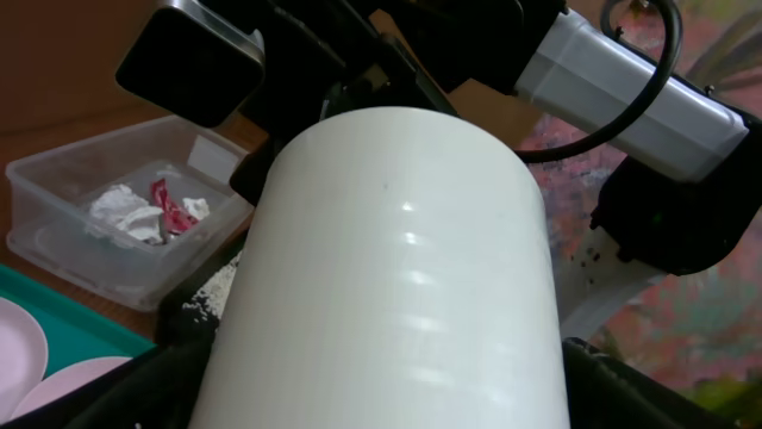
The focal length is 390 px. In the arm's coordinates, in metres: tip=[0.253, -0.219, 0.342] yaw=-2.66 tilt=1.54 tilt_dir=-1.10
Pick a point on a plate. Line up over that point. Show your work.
Plate: pixel (22, 335)
Going straight down, the gripper lands at: (378, 352)
Offset right in the image ~ -0.210 m
Offset up in the image ~ 0.197 m
Image right, in the arm's axes = (cos(yaw), sin(yaw)) = (cos(-2.66), sin(-2.66)) = (-0.886, -0.463)
Image up, in the arm's axes = (-sin(yaw), cos(yaw)) = (0.463, -0.886)
Move = offset right * image right + offset up * image up = -0.210 * (-0.886, -0.463) + 0.197 * (0.463, -0.886) = (0.277, -0.077) m
Target = tip + move = (0.253, -0.219) + (0.277, -0.077) = (0.530, -0.296) m
Length of the move = sqrt(0.277**2 + (-0.077)**2) = 0.288 m
Lined up before the move (within 0.02 m)? 0.288 >= 0.02, so no
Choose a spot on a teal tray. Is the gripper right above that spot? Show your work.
Teal tray: pixel (86, 337)
Going straight down, the gripper lands at: (378, 352)
Offset right in the image ~ -0.170 m
Offset up in the image ~ 0.225 m
Image right, in the arm's axes = (cos(yaw), sin(yaw)) = (cos(-2.66), sin(-2.66)) = (-0.886, -0.463)
Image up, in the arm's axes = (-sin(yaw), cos(yaw)) = (0.463, -0.886)
Move = offset right * image right + offset up * image up = -0.170 * (-0.886, -0.463) + 0.225 * (0.463, -0.886) = (0.255, -0.121) m
Target = tip + move = (0.253, -0.219) + (0.255, -0.121) = (0.508, -0.340) m
Length of the move = sqrt(0.255**2 + (-0.121)**2) = 0.282 m
Lined up (within 0.02 m)? 0.282 >= 0.02, so no
